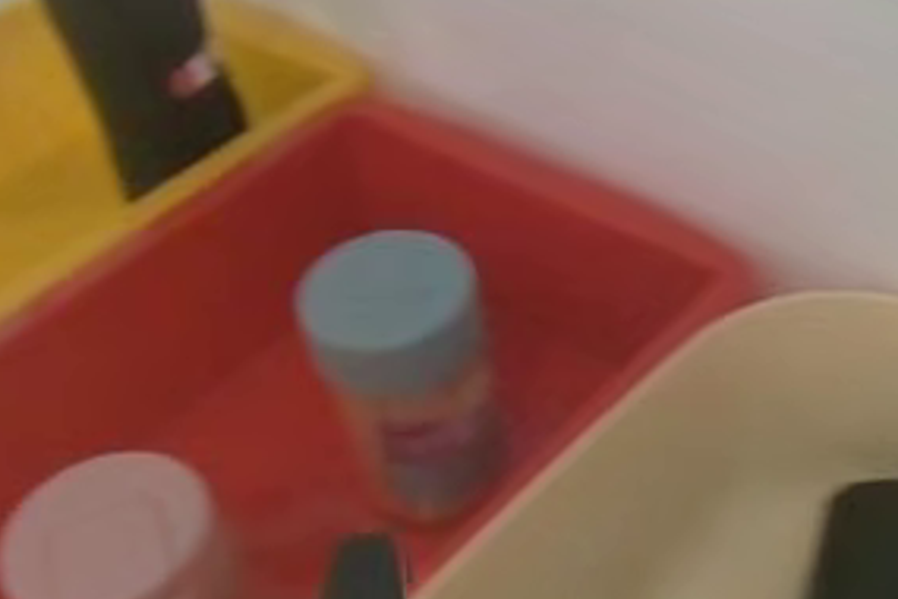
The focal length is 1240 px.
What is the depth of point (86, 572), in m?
0.281
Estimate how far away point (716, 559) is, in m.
0.363
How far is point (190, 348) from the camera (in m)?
0.416
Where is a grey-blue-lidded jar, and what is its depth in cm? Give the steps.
Pixel: (389, 307)
Edge pixels: (341, 397), (484, 350)
Apparent span = sqrt((484 - 341)^2 + (397 - 350)^2) = 151 px
True span ≈ 4.2 cm
Distance = focal length * true span / apparent span = 1240 * 4.2 / 151 = 34.5 cm
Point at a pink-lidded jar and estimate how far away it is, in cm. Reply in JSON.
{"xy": [115, 565], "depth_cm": 28.1}
